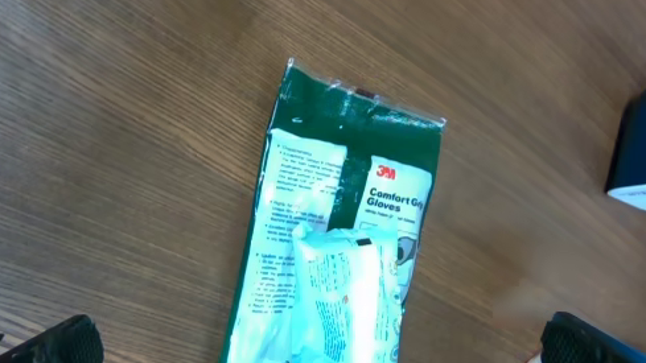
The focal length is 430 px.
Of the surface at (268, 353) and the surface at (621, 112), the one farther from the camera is the surface at (621, 112).
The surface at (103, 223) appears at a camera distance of 9.6 inches.
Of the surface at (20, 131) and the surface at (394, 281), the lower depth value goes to the surface at (20, 131).
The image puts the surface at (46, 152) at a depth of 9.1 inches.
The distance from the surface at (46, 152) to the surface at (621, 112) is 19.2 inches.
